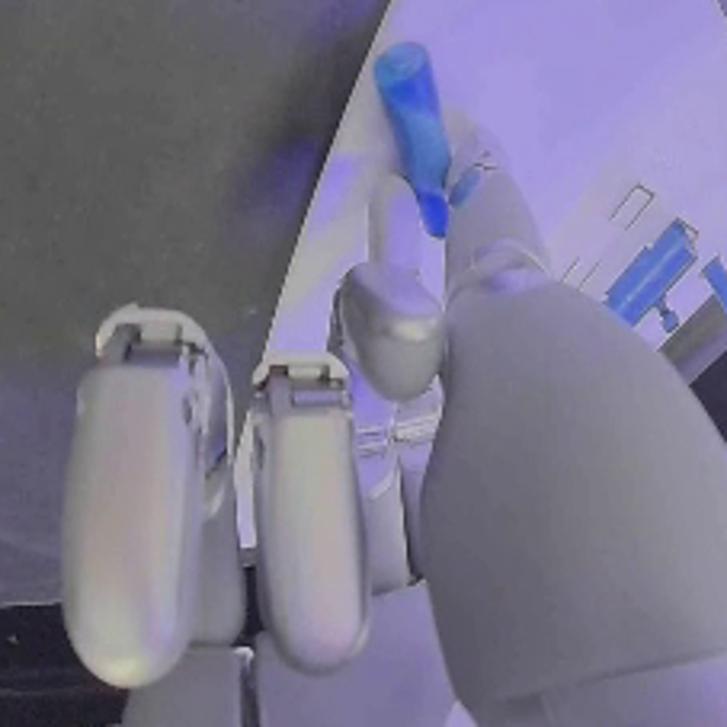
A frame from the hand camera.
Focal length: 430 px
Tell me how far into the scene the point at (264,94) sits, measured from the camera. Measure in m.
0.102
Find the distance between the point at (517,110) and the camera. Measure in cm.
11.8
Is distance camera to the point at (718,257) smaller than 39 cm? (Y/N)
Y
